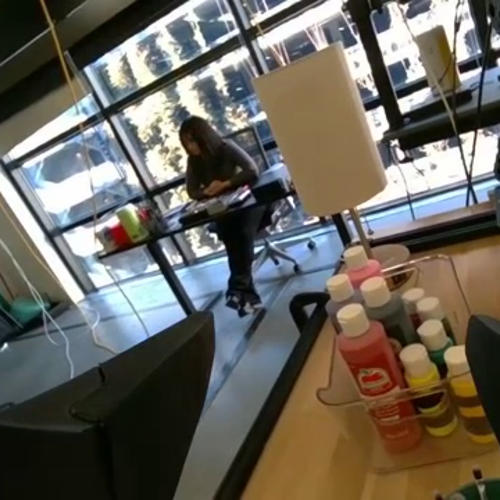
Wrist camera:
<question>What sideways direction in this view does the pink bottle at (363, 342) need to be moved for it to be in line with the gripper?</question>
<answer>Left.</answer>
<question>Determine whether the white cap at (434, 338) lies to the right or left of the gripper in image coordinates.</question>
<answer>Right.</answer>
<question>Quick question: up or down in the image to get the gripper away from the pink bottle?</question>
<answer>Up.</answer>
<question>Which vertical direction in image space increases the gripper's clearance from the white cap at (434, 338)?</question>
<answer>Up.</answer>
